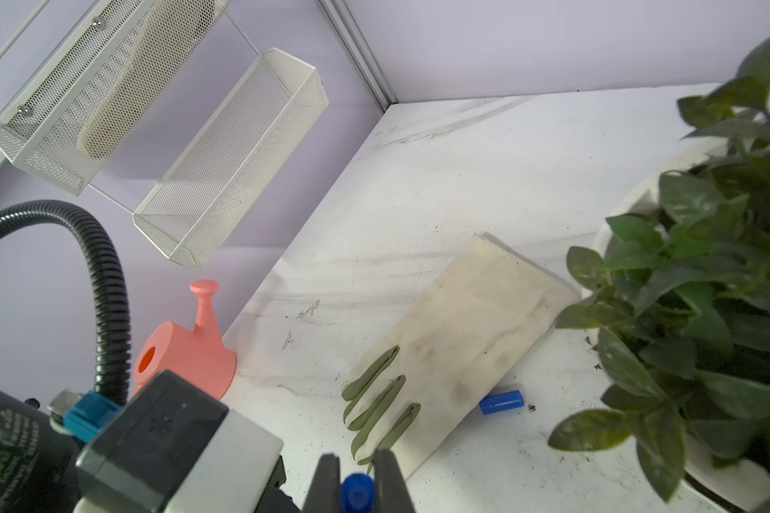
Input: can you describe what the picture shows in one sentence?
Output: a gripper reaches over a white marbled table with a beige and green fabric item, a small blue object, a leafy potted plant and a coral watering can, with white mesh baskets on the wall.
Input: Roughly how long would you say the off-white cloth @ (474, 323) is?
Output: My estimate is 10.1 inches.
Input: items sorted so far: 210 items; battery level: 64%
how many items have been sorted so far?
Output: 210 items have been sorted so far.
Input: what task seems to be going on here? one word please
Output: tidying
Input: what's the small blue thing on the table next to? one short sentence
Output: it's next to the beige cloth with green strips.
